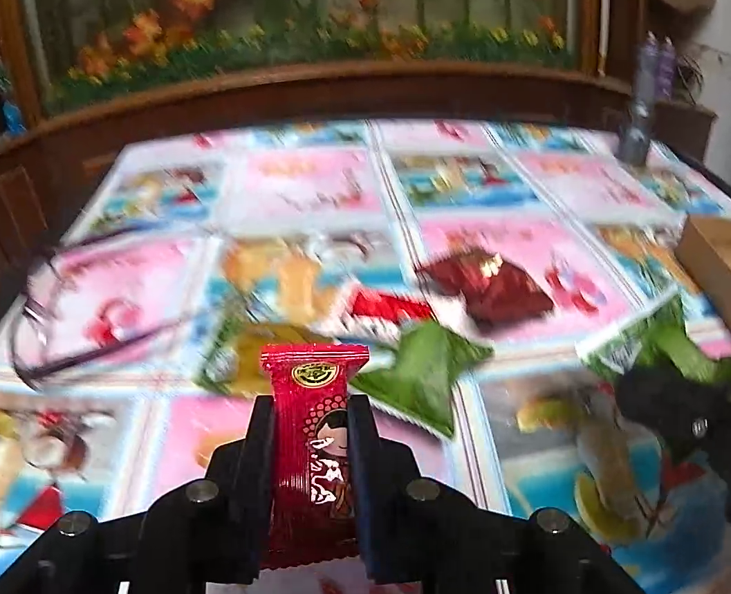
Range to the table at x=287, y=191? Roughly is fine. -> 368 mm
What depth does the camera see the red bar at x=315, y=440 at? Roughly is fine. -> 115 mm
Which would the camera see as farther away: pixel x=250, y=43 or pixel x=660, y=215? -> pixel x=250, y=43
